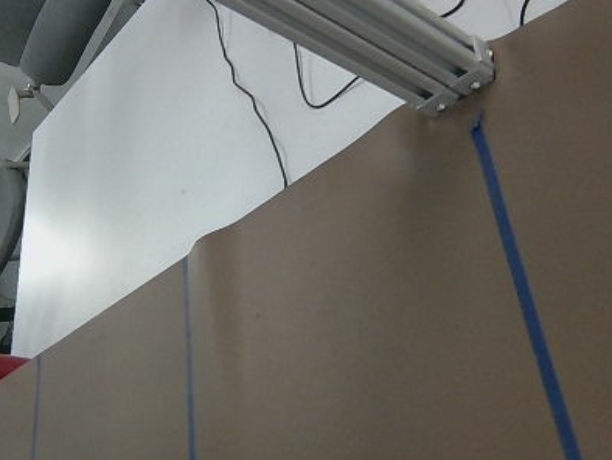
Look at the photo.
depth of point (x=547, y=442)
The distance between the lens and point (x=547, y=442) is 46.0cm.
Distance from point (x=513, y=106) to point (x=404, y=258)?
Point (x=404, y=258) and point (x=513, y=106) sit about 14.2cm from each other.
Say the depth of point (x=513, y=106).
Seen from the camera, point (x=513, y=106) lies at a depth of 53.9cm.
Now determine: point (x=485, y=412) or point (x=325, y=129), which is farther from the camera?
In this photo, of point (x=485, y=412) and point (x=325, y=129), the more distant one is point (x=325, y=129).
